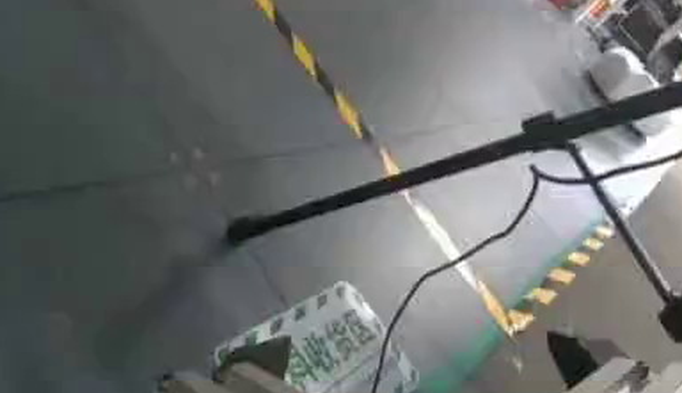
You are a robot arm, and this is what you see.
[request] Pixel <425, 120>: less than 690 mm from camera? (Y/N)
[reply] N.
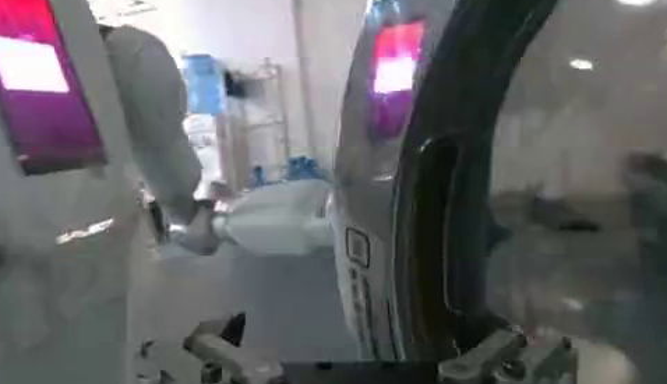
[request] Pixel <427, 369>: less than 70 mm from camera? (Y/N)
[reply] N.
